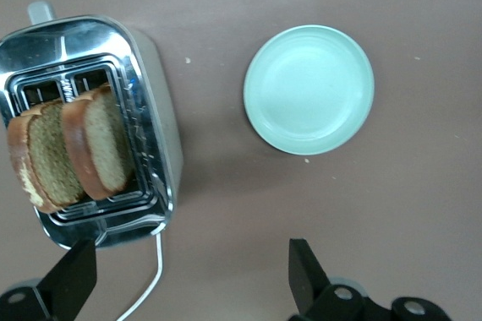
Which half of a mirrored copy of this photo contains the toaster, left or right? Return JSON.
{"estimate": "right"}
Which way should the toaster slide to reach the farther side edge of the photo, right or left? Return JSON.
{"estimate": "right"}
